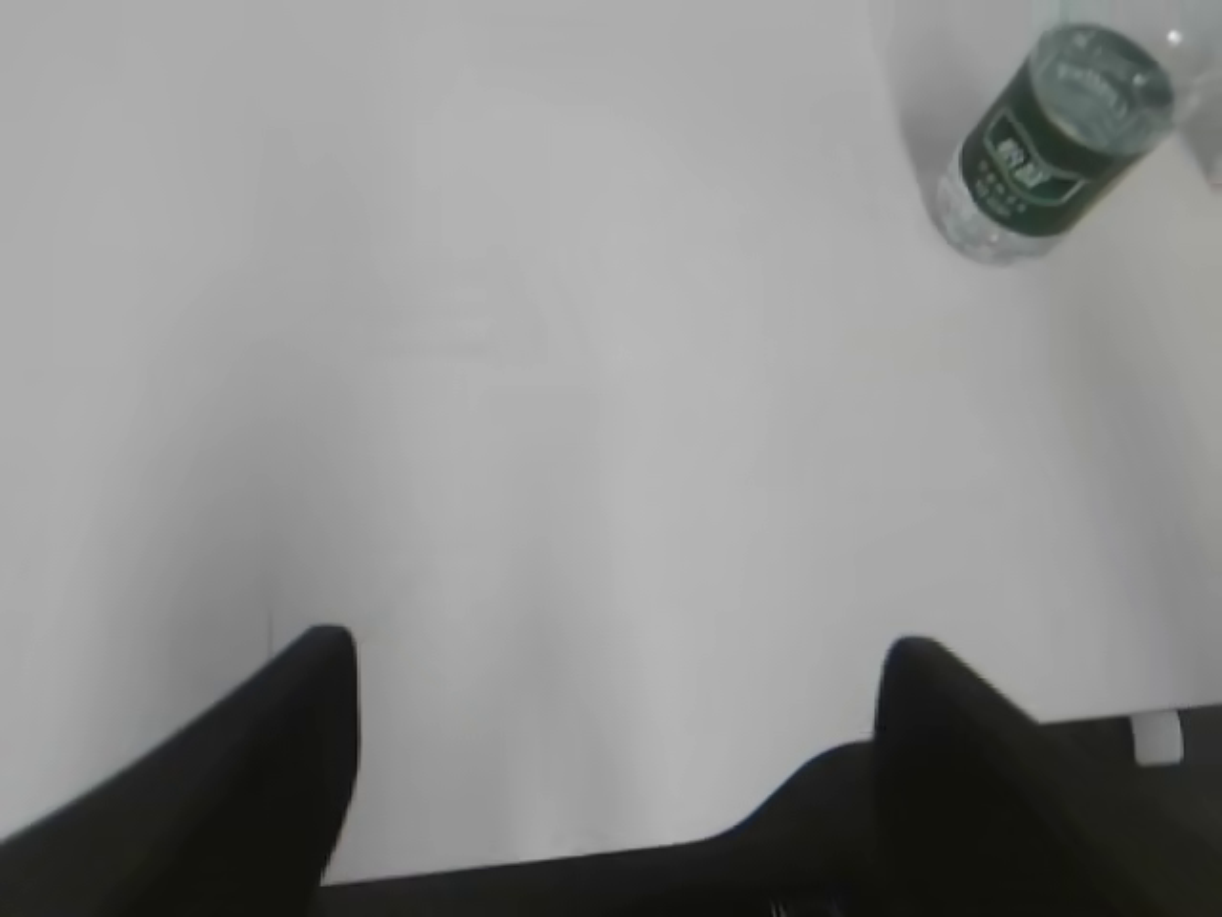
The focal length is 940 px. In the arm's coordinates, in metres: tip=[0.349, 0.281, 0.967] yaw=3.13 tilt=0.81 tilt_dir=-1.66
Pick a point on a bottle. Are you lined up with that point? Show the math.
Bottle: pixel (1043, 142)
Where the gripper would land if lowered straight down: (565, 794)
Gap right in the image ≈ 0.161 m
Gap up in the image ≈ 0.216 m
Image right, in the arm's axes = (cos(yaw), sin(yaw)) = (cos(3.13), sin(3.13)) = (-1.000, 0.012)
Image up, in the arm's axes = (-sin(yaw), cos(yaw)) = (-0.012, -1.000)
Move = gap right × image right + gap up × image up = 0.161 × (-1.000, 0.012) + 0.216 × (-0.012, -1.000) = (-0.164, -0.214) m
New position = tip + move = (0.349, 0.281) + (-0.164, -0.214) = (0.185, 0.067) m
Distance to move = √((-0.164)² + (-0.214)²) = 0.270 m
Lined up (within 0.02 m)? 0.270 ≥ 0.02, so no
